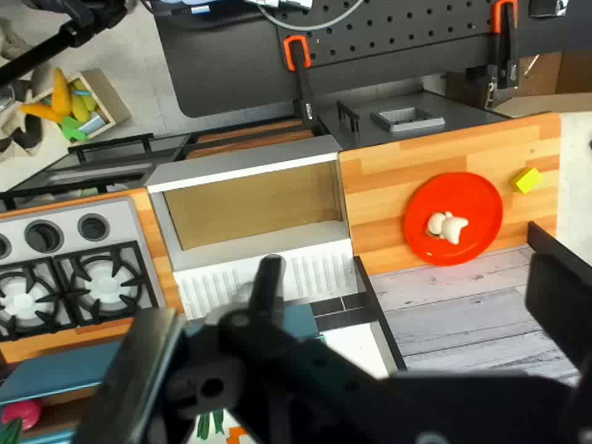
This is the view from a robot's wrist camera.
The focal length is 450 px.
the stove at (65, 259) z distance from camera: 31.6 inches
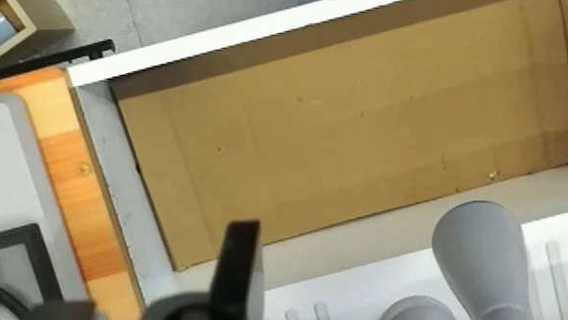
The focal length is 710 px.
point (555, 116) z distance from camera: 20.6 inches
